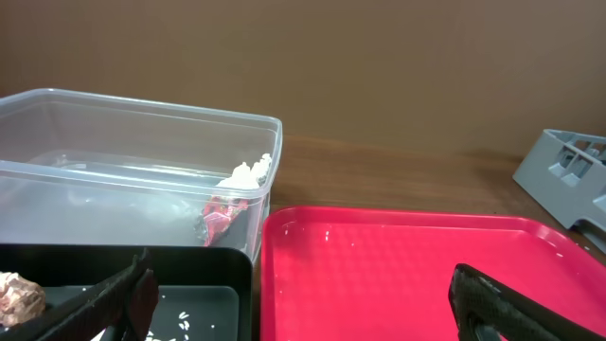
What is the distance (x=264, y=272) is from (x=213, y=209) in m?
0.084

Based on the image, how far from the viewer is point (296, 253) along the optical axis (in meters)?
0.338

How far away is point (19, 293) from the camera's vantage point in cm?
22.8

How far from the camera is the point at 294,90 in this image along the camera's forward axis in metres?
0.579

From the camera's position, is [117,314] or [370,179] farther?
[370,179]

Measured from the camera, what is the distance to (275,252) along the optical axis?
335 mm

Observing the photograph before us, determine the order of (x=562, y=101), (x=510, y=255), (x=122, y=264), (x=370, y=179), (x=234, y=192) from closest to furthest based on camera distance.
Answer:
(x=234, y=192), (x=122, y=264), (x=510, y=255), (x=370, y=179), (x=562, y=101)

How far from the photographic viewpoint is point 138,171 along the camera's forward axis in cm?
42.4

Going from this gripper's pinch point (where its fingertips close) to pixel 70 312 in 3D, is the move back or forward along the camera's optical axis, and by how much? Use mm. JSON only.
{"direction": "back", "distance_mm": 31}

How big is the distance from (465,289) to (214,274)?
9.53 inches

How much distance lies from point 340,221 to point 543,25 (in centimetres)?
51.7

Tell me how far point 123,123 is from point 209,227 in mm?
233

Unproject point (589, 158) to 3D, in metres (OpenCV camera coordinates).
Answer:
(0.417, -0.020, 0.442)

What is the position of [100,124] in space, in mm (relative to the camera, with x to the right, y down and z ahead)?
(-268, -63, 402)

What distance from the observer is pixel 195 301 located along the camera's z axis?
0.271 m

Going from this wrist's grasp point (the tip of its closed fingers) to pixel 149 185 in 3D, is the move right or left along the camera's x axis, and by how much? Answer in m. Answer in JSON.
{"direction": "left", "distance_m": 0.119}

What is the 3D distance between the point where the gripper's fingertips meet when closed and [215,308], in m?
0.207

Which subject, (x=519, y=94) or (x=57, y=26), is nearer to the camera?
(x=57, y=26)

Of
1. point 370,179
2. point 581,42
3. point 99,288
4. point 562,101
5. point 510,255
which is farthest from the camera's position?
point 562,101

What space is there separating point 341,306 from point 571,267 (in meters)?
0.311

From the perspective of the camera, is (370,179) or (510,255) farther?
(370,179)

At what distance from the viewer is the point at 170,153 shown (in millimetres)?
424

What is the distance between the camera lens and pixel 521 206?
49.3 centimetres

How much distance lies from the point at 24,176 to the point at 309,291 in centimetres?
25.8

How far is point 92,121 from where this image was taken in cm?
40.0

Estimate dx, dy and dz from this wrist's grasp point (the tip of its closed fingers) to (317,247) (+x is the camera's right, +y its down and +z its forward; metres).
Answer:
(0.017, 0.053, 0.255)

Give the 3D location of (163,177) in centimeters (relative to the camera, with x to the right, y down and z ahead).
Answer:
(-19.1, 0.8, 41.8)
